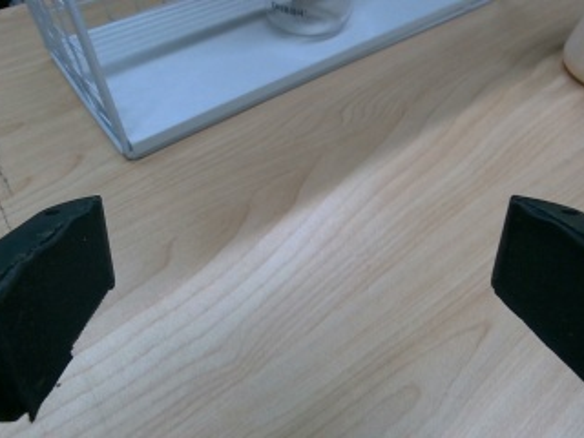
Distance from camera: which is greater, the point at [583, 249] or the point at [190, 108]?
1. the point at [583, 249] 2. the point at [190, 108]
2. the point at [190, 108]

How far off is the point at [411, 88] from whoever took this picture?
1. 25 inches 2. 12 inches
2. 12 inches

How far apart, point to point, are the point at [583, 249] and the point at [179, 234]?
1. 4 inches 2. 2 inches 3. 7 inches 4. 15 inches
3. 7 inches

Which object lies further away from the lens, the point at [161, 398] or the point at [179, 234]?
1. the point at [161, 398] 2. the point at [179, 234]
2. the point at [179, 234]

